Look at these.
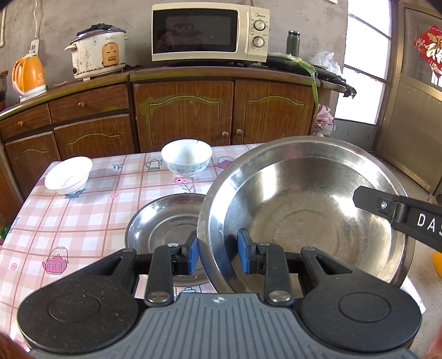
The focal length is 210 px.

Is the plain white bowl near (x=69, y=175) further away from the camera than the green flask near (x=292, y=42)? no
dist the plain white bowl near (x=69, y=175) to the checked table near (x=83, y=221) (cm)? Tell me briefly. 19.6 cm
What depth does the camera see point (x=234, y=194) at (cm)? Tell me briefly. That's 17.0 cm.
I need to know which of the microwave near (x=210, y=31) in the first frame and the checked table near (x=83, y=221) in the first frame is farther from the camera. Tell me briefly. I'd go with the microwave.
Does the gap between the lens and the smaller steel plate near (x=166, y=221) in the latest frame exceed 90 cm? no
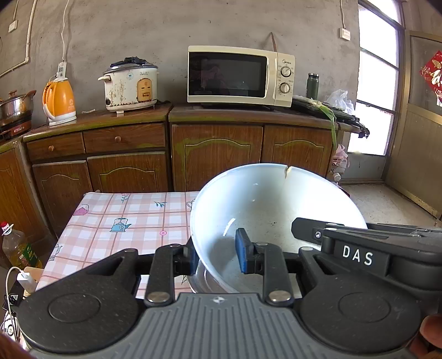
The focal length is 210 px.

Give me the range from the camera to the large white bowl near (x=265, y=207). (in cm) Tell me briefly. Close to 15.7 cm.
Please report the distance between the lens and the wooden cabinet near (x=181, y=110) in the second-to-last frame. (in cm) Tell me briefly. 72.4 cm.
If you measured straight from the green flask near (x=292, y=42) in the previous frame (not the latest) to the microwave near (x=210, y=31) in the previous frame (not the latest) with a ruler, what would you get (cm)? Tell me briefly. My estimate is 46.8 cm.
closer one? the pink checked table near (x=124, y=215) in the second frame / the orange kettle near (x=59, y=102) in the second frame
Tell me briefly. The closer one is the pink checked table.
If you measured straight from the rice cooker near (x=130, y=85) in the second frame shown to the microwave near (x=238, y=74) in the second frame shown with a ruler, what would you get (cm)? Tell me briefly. Straight line: 41.0 cm.
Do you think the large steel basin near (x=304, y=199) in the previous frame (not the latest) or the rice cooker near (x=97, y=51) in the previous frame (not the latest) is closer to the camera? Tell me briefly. Going with the large steel basin.
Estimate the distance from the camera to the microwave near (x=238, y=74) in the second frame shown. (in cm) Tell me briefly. Close to 65.7 cm.
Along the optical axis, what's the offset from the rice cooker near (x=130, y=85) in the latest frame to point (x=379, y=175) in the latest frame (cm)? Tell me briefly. 94.5 cm farther.
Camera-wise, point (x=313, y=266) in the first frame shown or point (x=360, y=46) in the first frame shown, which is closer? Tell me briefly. Point (x=313, y=266) in the first frame shown, I think.
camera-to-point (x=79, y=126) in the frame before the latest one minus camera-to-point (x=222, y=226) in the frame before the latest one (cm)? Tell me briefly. The gap is 51.0 cm.
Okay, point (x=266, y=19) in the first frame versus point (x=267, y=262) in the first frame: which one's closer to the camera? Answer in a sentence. It looks like point (x=267, y=262) in the first frame is nearer.
